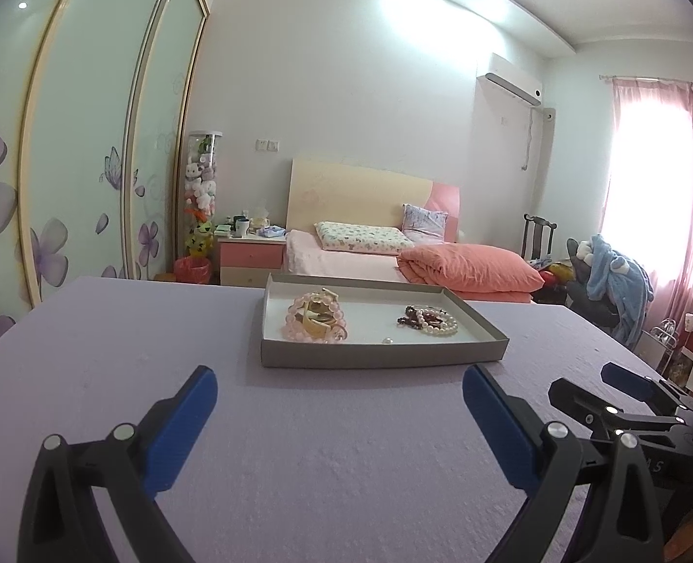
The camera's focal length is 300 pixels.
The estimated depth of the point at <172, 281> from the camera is 162.9 cm.
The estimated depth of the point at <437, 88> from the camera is 213.9 cm.
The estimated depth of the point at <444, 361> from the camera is 34.8 cm.
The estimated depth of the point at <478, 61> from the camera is 209.7 cm.
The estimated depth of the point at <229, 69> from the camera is 171.6 cm.
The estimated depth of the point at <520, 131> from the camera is 246.9 cm.
